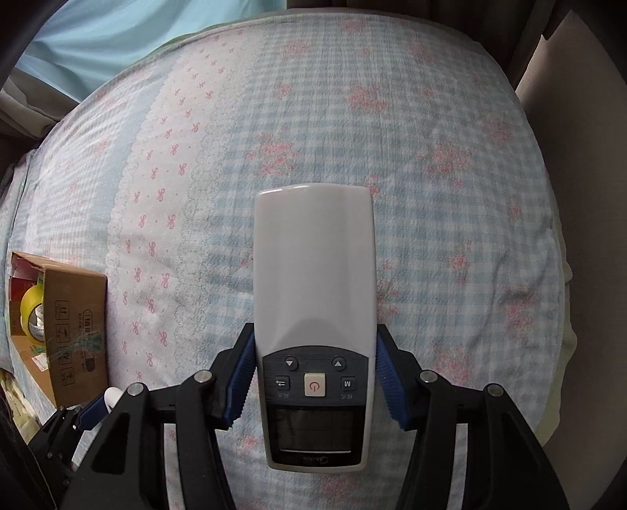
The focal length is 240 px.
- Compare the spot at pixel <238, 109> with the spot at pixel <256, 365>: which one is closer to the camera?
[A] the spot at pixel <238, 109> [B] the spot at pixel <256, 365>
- [B]
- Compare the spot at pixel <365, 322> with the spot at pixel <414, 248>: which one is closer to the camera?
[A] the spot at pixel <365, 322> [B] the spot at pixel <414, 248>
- [A]
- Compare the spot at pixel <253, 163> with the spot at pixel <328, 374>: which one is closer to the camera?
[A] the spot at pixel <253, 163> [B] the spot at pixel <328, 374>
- [B]
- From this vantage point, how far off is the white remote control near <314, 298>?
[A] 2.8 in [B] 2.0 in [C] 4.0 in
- [C]
